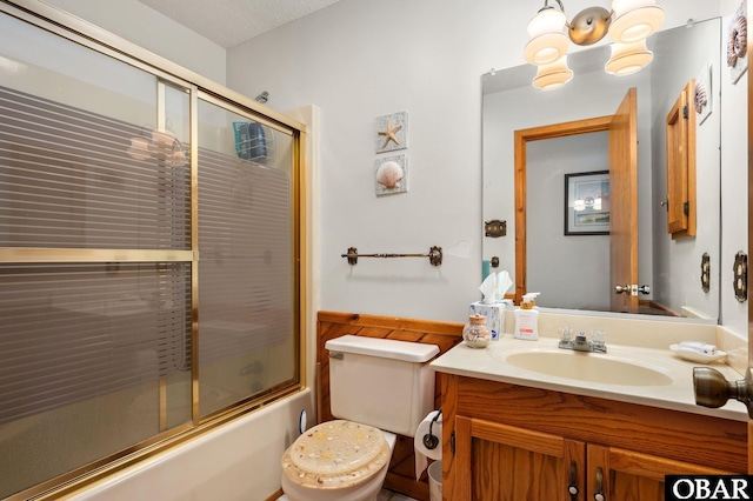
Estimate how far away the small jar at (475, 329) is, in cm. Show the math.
Endpoints: (476, 314), (476, 348)
True size ≈ 12.6 cm
Size in the image = 348 − 314 = 34 px
Focal length ≈ 370 px
Distance from the camera = focal length × true size ÷ size in the image = 370 × 12.6 ÷ 34 = 137.1 cm
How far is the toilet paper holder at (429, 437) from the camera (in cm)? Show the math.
Endpoints: (442, 411), (425, 448)
True size ≈ 14.9 cm
Size in the image = √((442 − 425)² + (448 − 411)²) = 41 px
Distance from the camera = focal length × true size ÷ size in the image = 370 × 14.9 ÷ 41 = 134.5 cm
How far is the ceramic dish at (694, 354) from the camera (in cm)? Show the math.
Endpoints: (670, 350), (725, 359)
True size ≈ 17.3 cm
Size in the image = √((725 − 670)² + (359 − 350)²) = 56 px
Distance from the camera = focal length × true size ÷ size in the image = 370 × 17.3 ÷ 56 = 114.3 cm
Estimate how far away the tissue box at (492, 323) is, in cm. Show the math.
Endpoints: (495, 303), (495, 340)
True size ≈ 14.7 cm
Size in the image = 340 − 303 = 37 px
Distance from the camera = focal length × true size ÷ size in the image = 370 × 14.7 ÷ 37 = 147.0 cm
